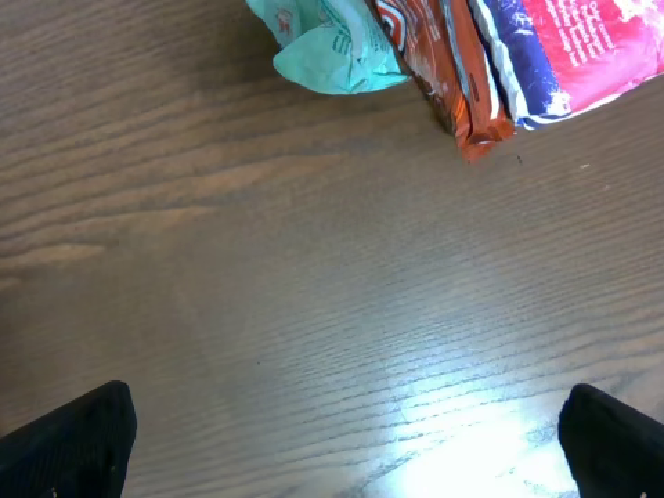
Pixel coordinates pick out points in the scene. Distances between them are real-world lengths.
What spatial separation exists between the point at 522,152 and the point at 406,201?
0.073 meters

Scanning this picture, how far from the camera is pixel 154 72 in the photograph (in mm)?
272

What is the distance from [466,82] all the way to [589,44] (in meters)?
0.056

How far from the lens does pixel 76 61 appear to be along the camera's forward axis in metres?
0.275

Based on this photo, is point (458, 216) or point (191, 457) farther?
point (191, 457)

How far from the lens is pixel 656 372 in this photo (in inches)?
10.30

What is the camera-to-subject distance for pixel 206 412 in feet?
0.930

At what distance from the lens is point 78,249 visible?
283mm

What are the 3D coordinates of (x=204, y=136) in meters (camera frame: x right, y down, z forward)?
(-0.077, -0.068, 0.273)

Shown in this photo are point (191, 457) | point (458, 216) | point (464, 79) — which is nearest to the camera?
point (464, 79)

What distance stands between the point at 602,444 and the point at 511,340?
0.646 feet

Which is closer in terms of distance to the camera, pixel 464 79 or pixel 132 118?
pixel 464 79

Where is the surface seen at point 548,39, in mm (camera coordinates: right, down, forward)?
(99, -96, 202)

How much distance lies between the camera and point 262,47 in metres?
0.267

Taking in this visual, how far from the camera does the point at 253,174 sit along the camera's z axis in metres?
0.272

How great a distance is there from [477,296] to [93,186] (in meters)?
0.244

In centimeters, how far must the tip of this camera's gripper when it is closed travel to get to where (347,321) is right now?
17.9

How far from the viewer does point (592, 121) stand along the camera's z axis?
0.256 m

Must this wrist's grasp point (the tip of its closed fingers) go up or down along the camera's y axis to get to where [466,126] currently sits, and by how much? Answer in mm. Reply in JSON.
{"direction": "up", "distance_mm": 96}

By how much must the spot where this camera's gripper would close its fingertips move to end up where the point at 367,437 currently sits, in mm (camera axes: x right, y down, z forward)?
(20, 83, 182)

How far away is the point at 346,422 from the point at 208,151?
0.611 ft

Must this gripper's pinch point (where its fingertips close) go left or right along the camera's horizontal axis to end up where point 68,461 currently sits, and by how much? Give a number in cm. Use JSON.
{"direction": "left", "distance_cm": 4.8}

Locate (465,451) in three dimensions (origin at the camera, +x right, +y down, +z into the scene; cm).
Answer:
(8.2, 12.5, 27.3)

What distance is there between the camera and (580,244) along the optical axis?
0.854 feet

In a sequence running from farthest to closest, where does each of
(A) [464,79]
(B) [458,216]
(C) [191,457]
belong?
(C) [191,457]
(B) [458,216]
(A) [464,79]

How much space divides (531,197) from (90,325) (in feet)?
0.925
